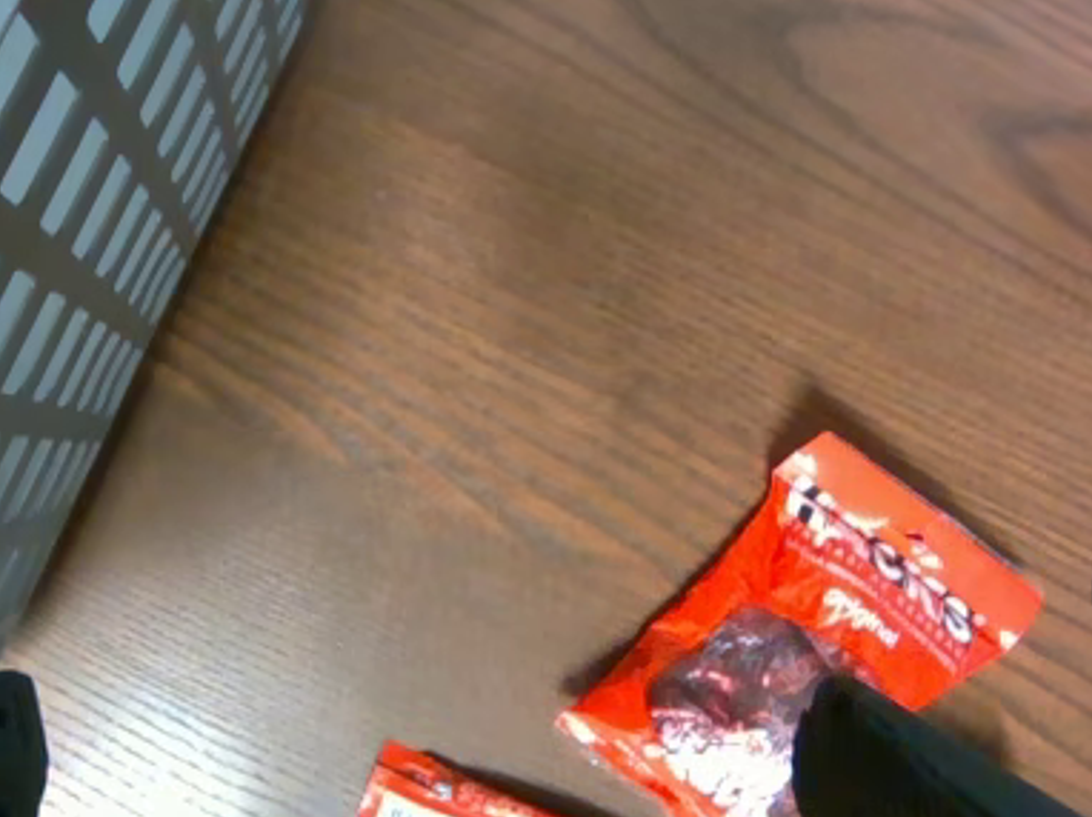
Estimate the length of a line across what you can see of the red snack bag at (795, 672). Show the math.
True span ≈ 15.4 cm
Edge pixels: (672, 815), (937, 511)
Span in the image = sqrt((937 - 672)^2 + (815 - 511)^2) = 403 px
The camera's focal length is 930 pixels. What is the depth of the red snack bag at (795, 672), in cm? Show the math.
Distance from the camera = focal length * true span / span in the image = 930 * 15.4 / 403 = 35.5 cm
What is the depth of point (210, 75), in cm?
26.4
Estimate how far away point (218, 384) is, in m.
0.383
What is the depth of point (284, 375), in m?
0.384
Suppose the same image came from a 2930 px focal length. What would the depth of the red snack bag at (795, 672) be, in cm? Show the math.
Distance from the camera = focal length * true span / span in the image = 2930 * 15.4 / 403 = 112.0 cm
